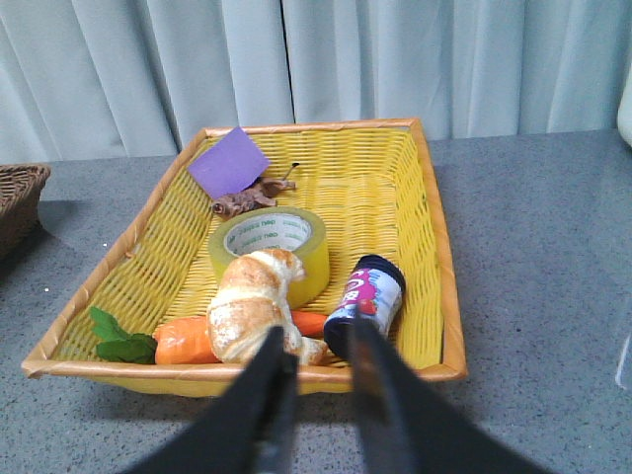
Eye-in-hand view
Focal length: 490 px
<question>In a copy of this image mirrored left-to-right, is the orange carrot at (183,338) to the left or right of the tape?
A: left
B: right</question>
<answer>B</answer>
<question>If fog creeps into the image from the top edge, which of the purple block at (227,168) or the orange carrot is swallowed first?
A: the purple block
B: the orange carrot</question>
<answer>A</answer>
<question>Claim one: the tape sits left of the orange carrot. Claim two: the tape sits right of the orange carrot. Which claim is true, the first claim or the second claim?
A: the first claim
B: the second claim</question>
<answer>B</answer>
